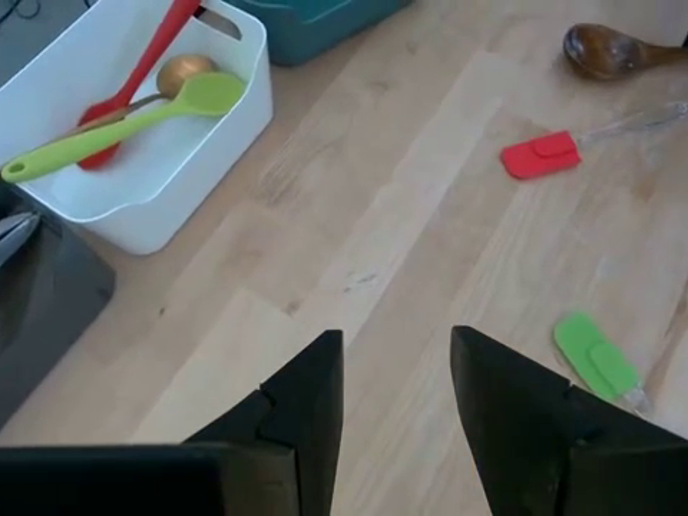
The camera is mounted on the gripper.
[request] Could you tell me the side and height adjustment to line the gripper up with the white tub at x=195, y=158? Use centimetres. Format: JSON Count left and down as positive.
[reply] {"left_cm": 12.3, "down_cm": -1.1}
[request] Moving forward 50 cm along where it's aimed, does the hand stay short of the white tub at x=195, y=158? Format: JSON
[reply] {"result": false}
